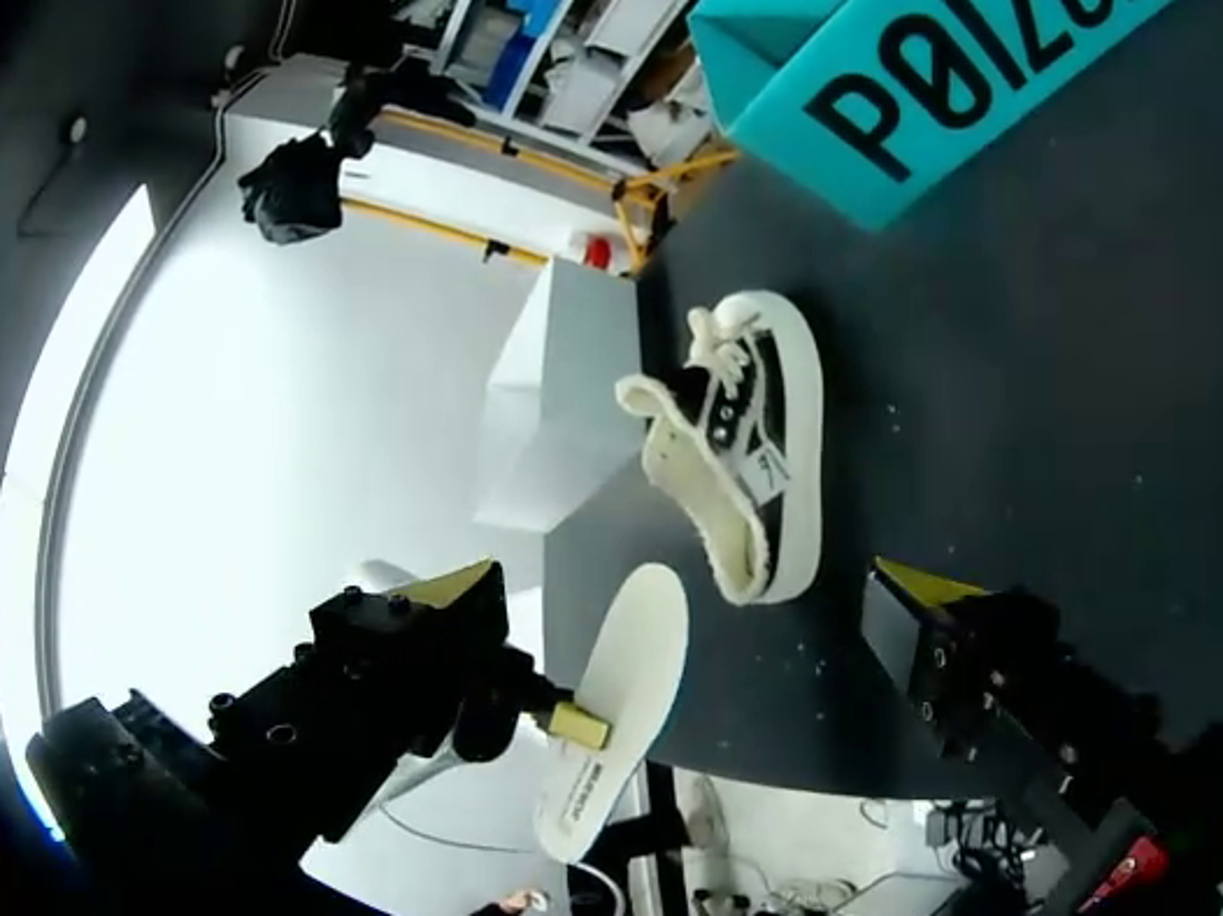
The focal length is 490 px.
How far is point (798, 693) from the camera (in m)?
0.318
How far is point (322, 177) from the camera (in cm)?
111.4
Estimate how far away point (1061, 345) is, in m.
0.218
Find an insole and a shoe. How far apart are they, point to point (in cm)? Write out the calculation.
Insole: pixel (617, 707), depth ≈ 28.1 cm
Shoe: pixel (749, 440), depth ≈ 34.4 cm
Gap in the image plane ≈ 20.1 cm
Depth gap = 34.4 - 28.1 = 6.3 cm
Distance = √(gap in the image plane² + depth gap²) = √(20.1² + 6.3²) = 21.1 cm
